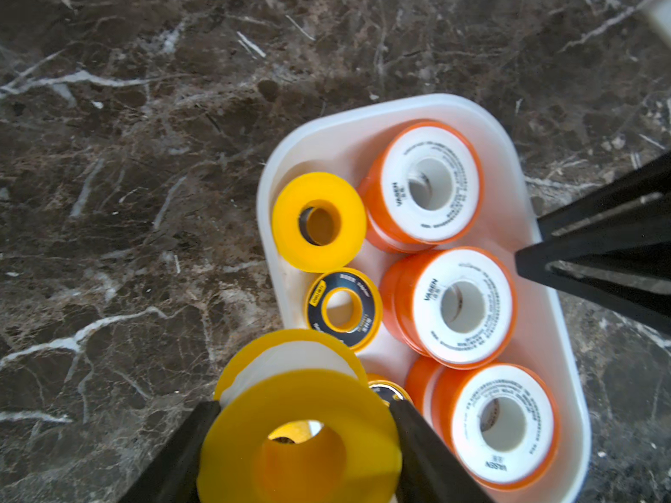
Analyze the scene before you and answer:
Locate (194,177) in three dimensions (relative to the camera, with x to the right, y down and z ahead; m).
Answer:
(-0.104, -0.050, 0.200)

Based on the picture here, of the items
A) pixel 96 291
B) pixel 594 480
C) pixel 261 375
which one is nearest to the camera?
pixel 261 375

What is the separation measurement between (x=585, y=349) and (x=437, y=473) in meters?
0.29

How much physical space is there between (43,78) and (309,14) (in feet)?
0.65

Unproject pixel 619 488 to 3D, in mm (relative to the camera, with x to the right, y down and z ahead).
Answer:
(244, 193, 282)

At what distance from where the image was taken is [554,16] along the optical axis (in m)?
0.30

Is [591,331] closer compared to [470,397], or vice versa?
[470,397]

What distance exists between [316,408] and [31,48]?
0.28 meters

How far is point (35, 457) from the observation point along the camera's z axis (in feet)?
0.54

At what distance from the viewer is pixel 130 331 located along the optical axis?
0.18 meters

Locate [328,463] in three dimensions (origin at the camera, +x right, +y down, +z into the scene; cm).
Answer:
(-0.3, 6.1, 8.9)

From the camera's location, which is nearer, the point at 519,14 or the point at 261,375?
the point at 261,375

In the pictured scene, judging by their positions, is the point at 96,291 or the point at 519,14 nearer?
the point at 96,291

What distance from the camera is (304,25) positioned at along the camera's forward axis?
22.9 cm

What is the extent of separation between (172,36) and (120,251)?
0.504 feet

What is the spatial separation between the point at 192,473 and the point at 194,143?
0.642 feet

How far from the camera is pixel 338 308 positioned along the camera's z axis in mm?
207

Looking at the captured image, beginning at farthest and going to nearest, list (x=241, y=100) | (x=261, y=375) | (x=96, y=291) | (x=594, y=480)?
(x=594, y=480) → (x=241, y=100) → (x=96, y=291) → (x=261, y=375)

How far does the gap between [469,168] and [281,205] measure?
12.5cm

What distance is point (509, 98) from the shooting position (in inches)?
10.89

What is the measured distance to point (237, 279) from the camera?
20.4cm

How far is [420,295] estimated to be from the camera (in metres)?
0.19

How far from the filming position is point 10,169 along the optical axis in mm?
168
